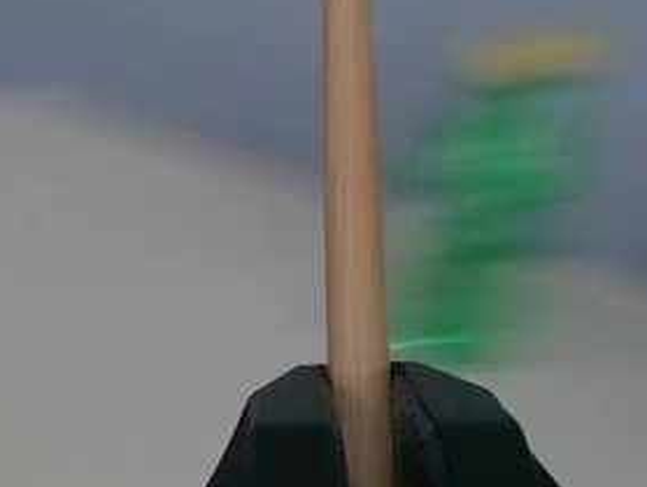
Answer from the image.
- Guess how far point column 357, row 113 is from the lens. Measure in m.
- 0.112 m
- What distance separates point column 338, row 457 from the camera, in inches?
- 2.9 in
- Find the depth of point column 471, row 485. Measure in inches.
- 2.8 in
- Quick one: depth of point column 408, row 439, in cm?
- 8.4 cm
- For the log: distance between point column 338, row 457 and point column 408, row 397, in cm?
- 1.5 cm
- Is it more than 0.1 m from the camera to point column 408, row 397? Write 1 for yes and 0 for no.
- 0
